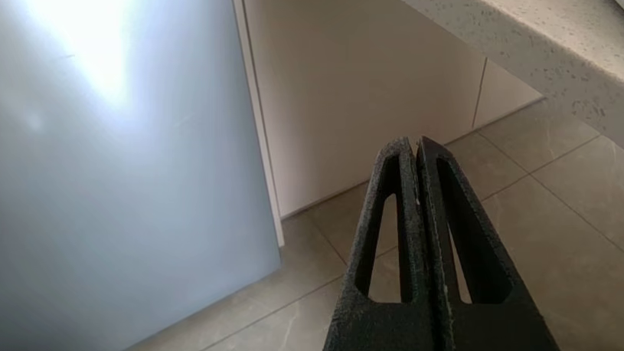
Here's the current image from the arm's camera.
From where this photo was taken, how far away is the floor tiles near column 569, row 235? Answer in centimetres.
The picture puts the floor tiles near column 569, row 235 at a depth of 112.7 cm.
From where this photo was taken, how far away is the spot at column 158, row 65? Answer in centimetres.
The picture puts the spot at column 158, row 65 at a depth of 70.3 cm.
From where this photo was taken, how far away is the spot at column 79, row 26? Answer in centimetres.
The picture puts the spot at column 79, row 26 at a depth of 62.7 cm.
From where this photo was taken, how far away is the spot at column 561, row 329? Answer in centimetres.
The picture puts the spot at column 561, row 329 at a depth of 97.7 cm.
From where this photo was taken, how far away is the spot at column 385, row 100? Answer in centimetres.
The picture puts the spot at column 385, row 100 at a depth of 107.2 cm.
From where this photo was taken, how far away is the spot at column 537, row 20? Answer in centimetres.
The picture puts the spot at column 537, row 20 at a depth of 31.8 cm.
